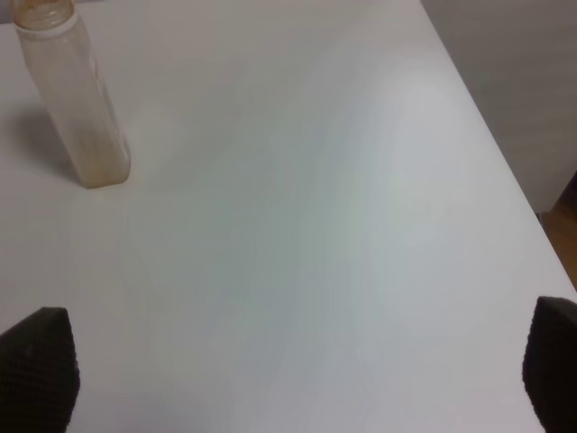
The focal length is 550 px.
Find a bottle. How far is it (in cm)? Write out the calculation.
Position in the image: (50, 29)
Edges: (42, 99), (102, 78)
Size in pixels = √((102 − 42)² + (99 − 78)²) = 64 px
Physical size ≈ 4.4 cm
Distance from the camera = focal length × physical size / size in pixels = 550 × 4.4 / 64 = 37.8 cm
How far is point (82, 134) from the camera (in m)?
0.424
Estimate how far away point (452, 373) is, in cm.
36.7
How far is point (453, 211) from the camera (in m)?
0.456
